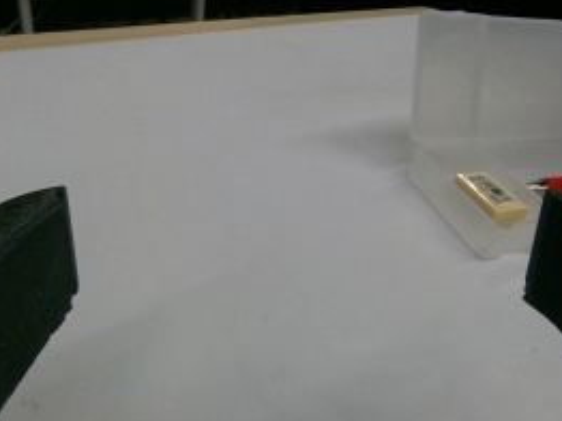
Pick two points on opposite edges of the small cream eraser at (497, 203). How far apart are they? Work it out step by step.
Real span ≈ 3.7 cm
Opposite edges: (460, 174), (519, 220)
Span in the image = sqrt((519 - 460)^2 + (220 - 174)^2) = 75 px
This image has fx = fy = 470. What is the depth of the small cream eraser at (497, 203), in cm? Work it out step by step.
Distance from the camera = focal length * real span / span in the image = 470 * 3.7 / 75 = 23.2 cm
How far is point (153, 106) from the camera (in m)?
0.310
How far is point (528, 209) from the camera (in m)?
0.240
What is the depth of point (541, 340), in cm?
18.3
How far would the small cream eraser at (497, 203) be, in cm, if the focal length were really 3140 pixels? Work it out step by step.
Distance from the camera = focal length * real span / span in the image = 3140 * 3.7 / 75 = 154.9 cm
